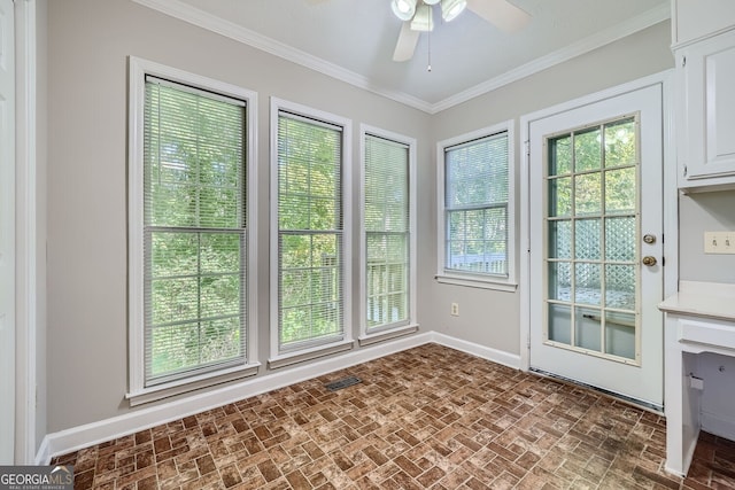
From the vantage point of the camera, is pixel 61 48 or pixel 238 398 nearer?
pixel 61 48

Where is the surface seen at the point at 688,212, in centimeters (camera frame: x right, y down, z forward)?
(206, -21, 204)

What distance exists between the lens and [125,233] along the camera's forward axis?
196cm

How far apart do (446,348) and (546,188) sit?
6.22 feet

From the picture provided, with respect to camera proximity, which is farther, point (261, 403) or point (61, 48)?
point (261, 403)

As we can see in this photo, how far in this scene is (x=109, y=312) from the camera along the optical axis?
6.29ft

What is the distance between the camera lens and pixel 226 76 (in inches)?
91.6

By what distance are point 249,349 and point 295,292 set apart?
562mm

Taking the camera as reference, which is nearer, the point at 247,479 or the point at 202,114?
the point at 247,479

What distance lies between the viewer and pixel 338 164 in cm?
295

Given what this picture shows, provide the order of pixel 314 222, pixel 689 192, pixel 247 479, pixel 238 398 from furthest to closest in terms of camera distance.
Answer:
pixel 314 222, pixel 238 398, pixel 689 192, pixel 247 479

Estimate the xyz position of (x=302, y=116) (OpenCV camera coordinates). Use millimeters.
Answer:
(-557, -1104, 2725)

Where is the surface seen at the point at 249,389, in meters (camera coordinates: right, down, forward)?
(-0.90, 1.10, 2.42)

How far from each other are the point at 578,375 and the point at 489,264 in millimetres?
1165

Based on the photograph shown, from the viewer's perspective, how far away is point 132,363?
6.46ft

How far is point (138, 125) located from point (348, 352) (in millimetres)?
2386

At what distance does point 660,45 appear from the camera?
2154 millimetres

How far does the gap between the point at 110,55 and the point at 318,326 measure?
237 centimetres

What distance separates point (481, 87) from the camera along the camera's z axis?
3.15 meters

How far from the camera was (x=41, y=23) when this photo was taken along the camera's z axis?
65.1 inches

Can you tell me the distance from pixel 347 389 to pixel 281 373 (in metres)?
0.55

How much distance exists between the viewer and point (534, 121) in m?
2.80

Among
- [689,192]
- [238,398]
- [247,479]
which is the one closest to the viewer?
[247,479]
